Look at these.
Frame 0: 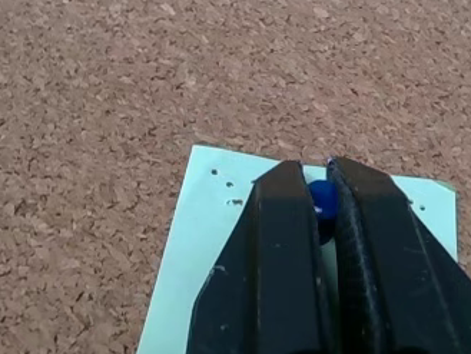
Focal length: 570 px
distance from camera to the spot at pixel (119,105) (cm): 11
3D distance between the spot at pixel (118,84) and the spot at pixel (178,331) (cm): 5
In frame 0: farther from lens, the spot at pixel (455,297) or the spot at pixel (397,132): spot at pixel (397,132)
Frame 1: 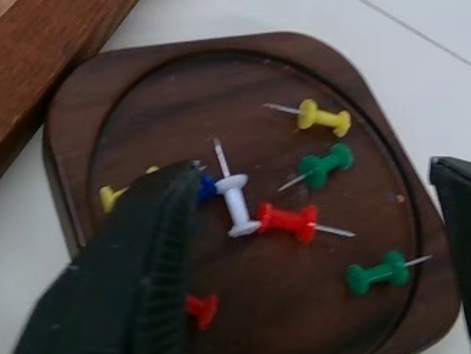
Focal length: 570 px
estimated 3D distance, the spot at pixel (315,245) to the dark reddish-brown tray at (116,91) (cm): 6
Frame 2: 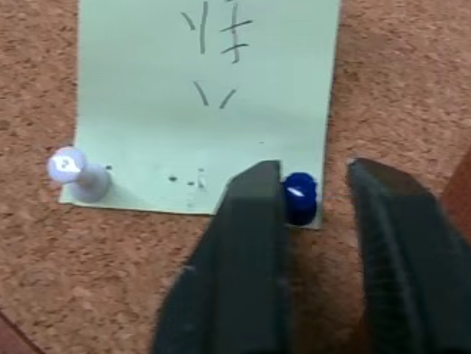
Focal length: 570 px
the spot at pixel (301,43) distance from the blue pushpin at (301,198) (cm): 3
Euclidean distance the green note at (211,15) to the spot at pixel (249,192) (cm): 4
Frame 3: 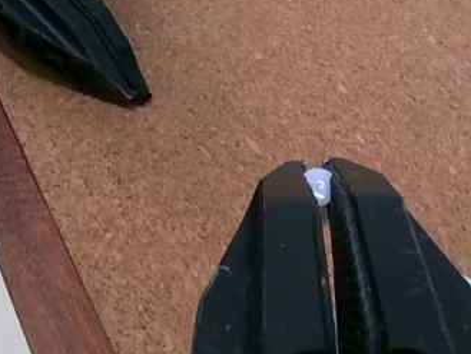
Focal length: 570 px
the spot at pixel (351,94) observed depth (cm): 22
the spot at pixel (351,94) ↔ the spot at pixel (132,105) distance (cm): 8
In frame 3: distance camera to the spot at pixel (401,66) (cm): 23
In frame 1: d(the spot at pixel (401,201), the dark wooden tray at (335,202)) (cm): 2
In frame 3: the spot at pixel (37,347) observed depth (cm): 15
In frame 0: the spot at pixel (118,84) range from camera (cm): 12
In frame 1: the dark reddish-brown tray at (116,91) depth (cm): 13
